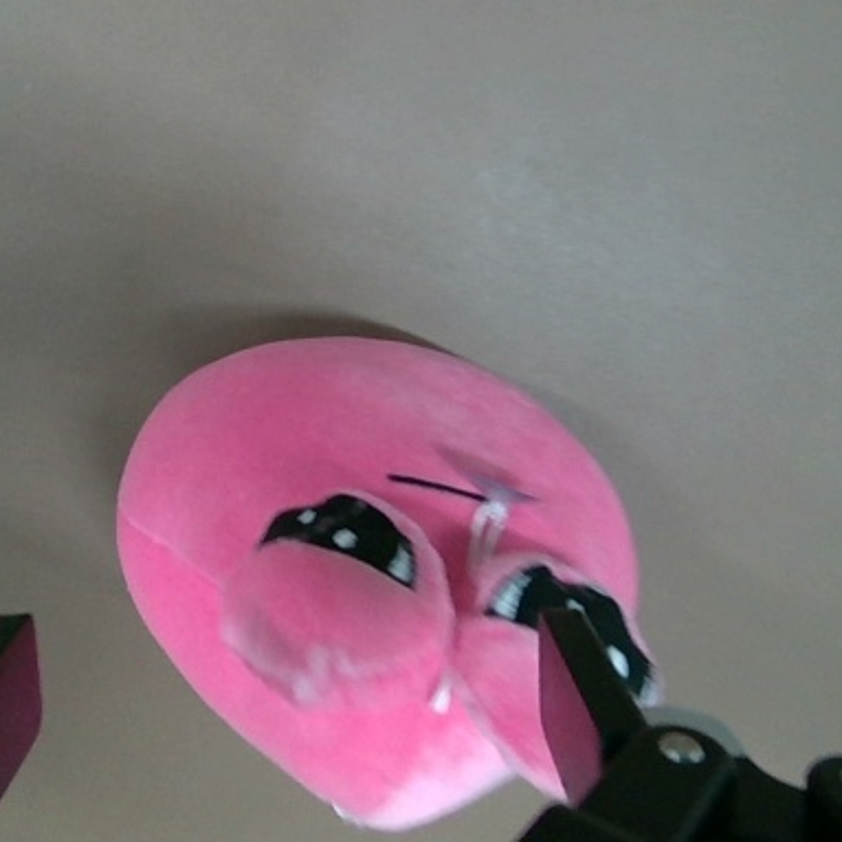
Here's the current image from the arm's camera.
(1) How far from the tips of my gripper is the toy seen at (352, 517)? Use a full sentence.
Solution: The Euclidean distance from the gripper fingertips to the toy seen at (352, 517) is 4.8 cm.
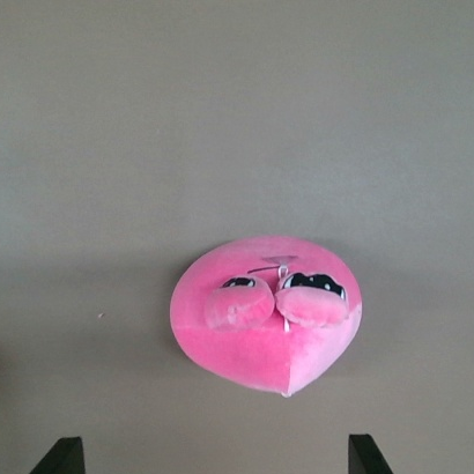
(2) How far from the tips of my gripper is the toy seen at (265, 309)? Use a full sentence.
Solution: The Euclidean distance from the gripper fingertips to the toy seen at (265, 309) is 16.8 cm.
